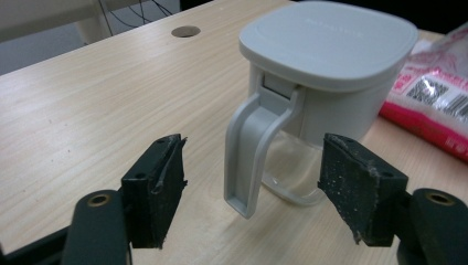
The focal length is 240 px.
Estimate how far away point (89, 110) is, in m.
0.260
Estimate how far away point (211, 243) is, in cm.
15.9
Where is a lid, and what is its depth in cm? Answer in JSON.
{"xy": [333, 46], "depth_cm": 11.1}
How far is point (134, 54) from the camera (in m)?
0.352
